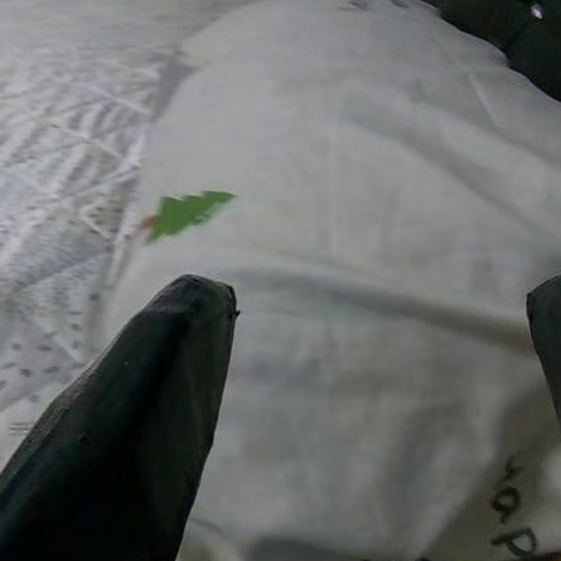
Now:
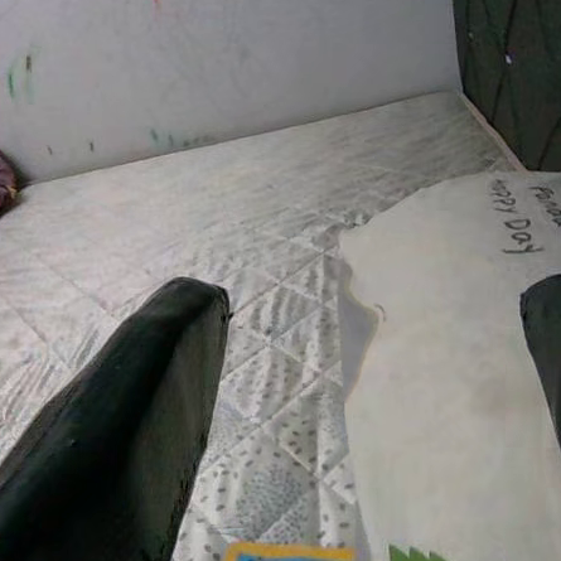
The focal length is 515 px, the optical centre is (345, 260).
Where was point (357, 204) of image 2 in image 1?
hidden
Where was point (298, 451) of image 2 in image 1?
[98, 222]
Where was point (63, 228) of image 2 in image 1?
out of view
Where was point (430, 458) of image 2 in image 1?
[224, 130]
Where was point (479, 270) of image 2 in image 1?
[312, 19]
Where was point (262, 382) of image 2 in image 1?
[70, 167]
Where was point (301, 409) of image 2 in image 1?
[111, 191]
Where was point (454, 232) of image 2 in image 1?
[296, 3]
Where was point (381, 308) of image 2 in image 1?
[208, 61]
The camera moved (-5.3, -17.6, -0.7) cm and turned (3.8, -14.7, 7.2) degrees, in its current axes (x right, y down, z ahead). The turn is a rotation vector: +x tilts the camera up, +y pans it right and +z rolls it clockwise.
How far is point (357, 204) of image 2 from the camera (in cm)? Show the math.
Same point in image 1: hidden, so can't triangulate
Depth: about 92.6 cm
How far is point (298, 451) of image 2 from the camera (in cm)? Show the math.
Same point in image 1: (98, 222)
Lens distortion: small
Corrected for the turn = (98, 222) rotated by (-3.8, 14.7, -7.2) degrees = (245, 279)
Parallax in y = 279 - 451 = -172 px
Pixels from centre = 279 - 260 = 19 px
Depth = (focal length * move down - pixels from centre * move ahead) / parallax = (515 * (-17.6) - 19 * (-0.7)) / (-172) = (-9064 - (-13.3)) / (-172) = -9050.7 / (-172) = 52.6 cm
